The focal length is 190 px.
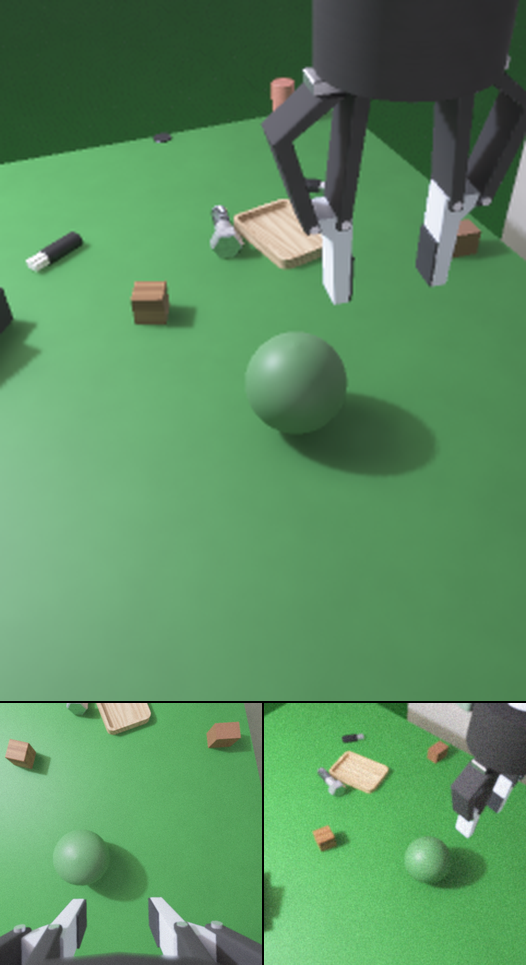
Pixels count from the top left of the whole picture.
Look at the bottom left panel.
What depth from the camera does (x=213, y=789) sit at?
0.284 meters

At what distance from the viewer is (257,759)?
716mm

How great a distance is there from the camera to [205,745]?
0.287 meters

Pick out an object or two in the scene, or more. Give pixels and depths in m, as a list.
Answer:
- ball [81,857]: 0.194 m
- block [21,753]: 0.233 m

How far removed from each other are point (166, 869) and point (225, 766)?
170 millimetres

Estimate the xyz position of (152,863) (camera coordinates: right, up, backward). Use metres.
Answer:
(0.029, -0.041, -0.269)

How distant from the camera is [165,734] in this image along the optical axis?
0.924ft

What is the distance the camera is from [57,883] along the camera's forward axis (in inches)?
9.97

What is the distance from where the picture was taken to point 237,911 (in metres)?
0.277

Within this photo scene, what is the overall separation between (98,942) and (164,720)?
0.324 metres

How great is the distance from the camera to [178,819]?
276 mm

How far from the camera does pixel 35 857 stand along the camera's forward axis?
9.92 inches

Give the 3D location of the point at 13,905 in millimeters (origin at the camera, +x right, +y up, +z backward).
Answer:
(-158, -97, -245)
